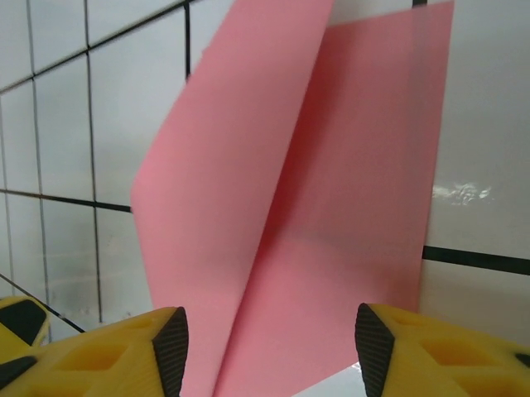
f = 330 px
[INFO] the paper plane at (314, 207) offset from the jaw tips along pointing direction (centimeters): 3.5
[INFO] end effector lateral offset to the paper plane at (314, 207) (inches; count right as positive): +0.6
